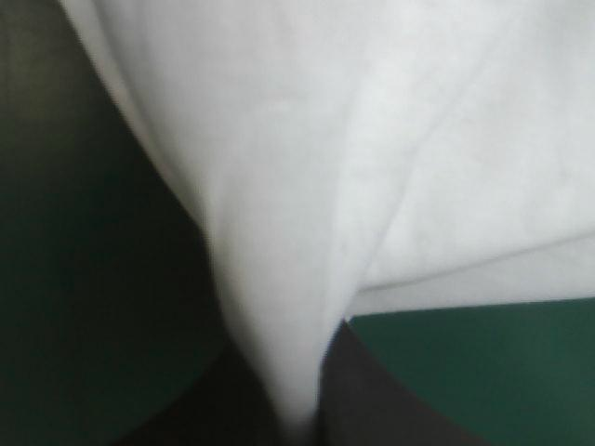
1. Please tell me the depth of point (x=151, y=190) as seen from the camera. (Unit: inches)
4.0 in
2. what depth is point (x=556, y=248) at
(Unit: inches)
4.5 in
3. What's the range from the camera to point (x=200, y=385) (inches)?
2.9 in
